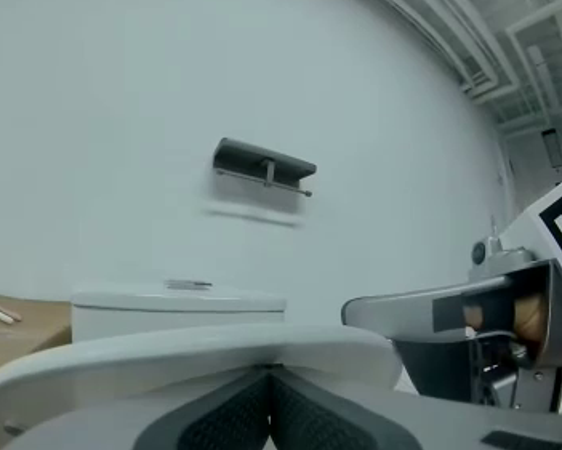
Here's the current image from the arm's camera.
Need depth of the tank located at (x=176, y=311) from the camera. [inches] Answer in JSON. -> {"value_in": 13.0}
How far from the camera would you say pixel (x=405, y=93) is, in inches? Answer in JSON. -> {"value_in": 48.3}
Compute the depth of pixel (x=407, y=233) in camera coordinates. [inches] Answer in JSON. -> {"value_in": 40.1}
